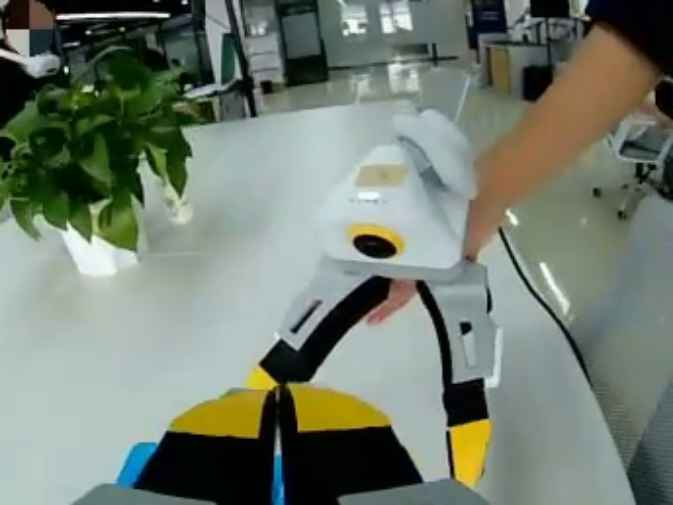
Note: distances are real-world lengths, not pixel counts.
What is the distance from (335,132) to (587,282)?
4.668 ft

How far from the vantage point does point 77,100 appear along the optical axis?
470 millimetres

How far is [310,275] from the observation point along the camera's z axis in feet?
1.789

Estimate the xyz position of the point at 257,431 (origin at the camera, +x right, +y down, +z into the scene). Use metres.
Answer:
(-0.017, 0.042, 0.089)

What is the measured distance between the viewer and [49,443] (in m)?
0.299

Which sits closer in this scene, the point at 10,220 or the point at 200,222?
the point at 200,222

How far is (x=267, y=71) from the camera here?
514.2 centimetres

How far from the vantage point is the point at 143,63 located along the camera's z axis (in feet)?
1.662

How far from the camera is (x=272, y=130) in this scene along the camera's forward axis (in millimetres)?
1374

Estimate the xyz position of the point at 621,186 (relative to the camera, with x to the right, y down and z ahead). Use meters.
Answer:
(2.165, -0.401, 2.549)

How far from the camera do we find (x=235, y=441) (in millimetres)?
82

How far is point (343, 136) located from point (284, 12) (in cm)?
471.6

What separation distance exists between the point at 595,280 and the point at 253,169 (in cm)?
169.4

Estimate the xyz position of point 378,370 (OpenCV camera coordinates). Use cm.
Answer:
(4.2, 11.3, 38.4)

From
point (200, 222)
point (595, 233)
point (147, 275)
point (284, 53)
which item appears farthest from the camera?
point (284, 53)

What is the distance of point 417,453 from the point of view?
0.978 feet

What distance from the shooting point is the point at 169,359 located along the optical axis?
1.367 ft

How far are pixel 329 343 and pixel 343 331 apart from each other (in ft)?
0.037

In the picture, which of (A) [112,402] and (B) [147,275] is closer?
(A) [112,402]

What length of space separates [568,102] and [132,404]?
1.500ft

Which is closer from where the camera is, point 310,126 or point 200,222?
point 200,222

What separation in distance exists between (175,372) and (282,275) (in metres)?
0.205

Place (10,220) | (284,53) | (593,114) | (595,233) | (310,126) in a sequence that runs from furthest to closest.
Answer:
(284,53) → (595,233) → (310,126) → (10,220) → (593,114)
